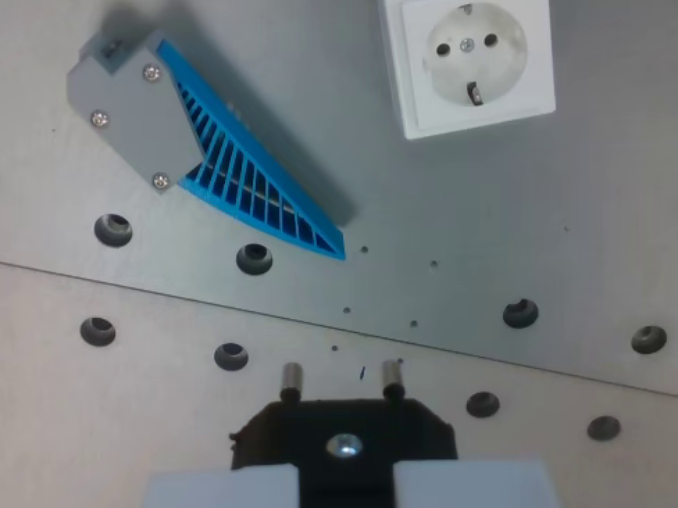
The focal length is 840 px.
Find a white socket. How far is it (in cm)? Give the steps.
Position in the image: (466, 15)
Endpoints: (387, 54), (549, 22)
Size in the image = sqrt((549 - 387)^2 + (54 - 22)^2) = 165 px
Actual size ≈ 6.2 cm
Distance = focal length * actual size / size in the image = 840 * 6.2 / 165 = 31.6 cm
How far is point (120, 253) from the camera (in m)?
0.422
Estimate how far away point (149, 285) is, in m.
0.431
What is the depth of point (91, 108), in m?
0.345
